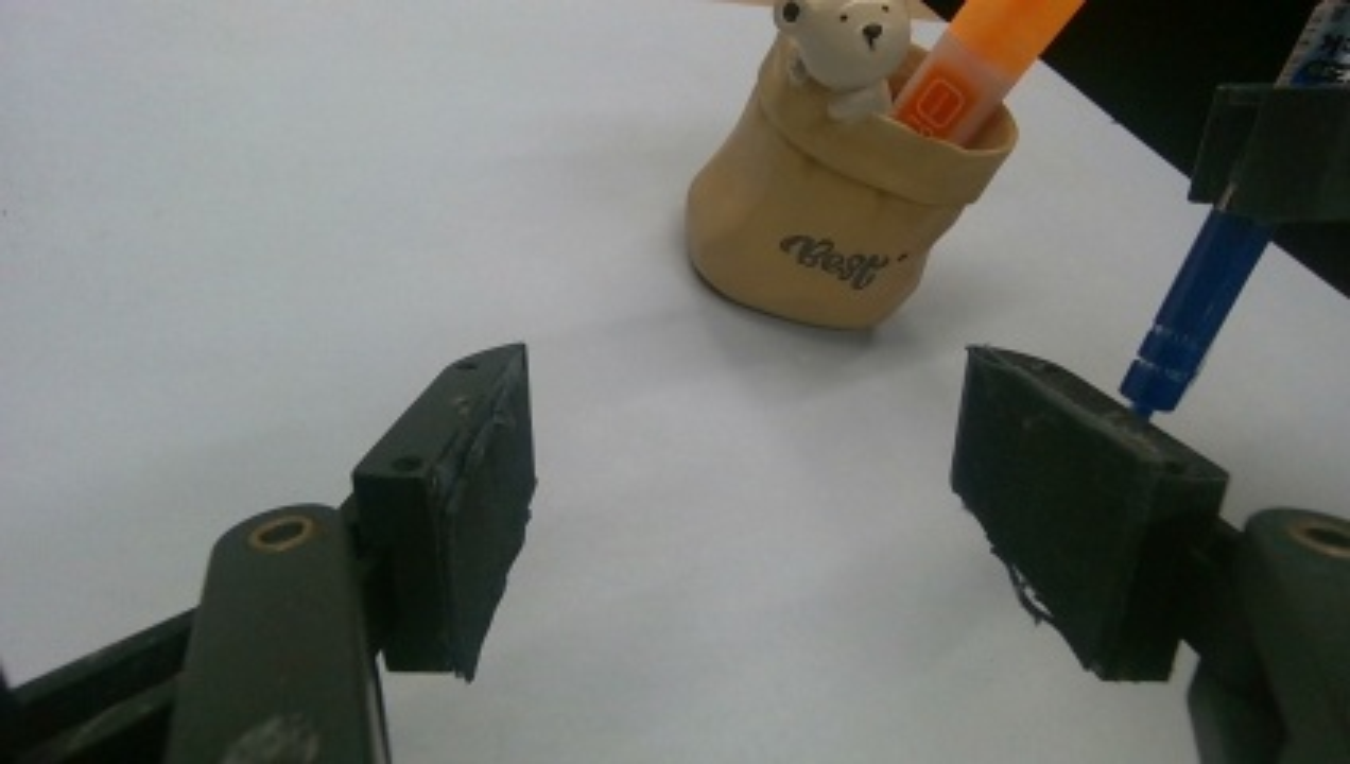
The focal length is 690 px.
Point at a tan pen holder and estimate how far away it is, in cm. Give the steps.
Pixel: (826, 198)
Opposite edges: (736, 127), (931, 241)
Apparent span = √((931 − 736)² + (241 − 127)²) = 226 px
True span ≈ 7.0 cm
Distance from the camera = focal length × true span / apparent span = 690 × 7.0 / 226 = 21.4 cm
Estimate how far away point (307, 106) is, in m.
0.235
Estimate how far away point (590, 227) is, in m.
0.240
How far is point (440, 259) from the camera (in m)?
0.210
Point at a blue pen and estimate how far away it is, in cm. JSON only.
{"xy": [1224, 249], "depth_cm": 13.7}
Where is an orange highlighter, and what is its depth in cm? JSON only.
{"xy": [1001, 33], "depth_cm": 19.7}
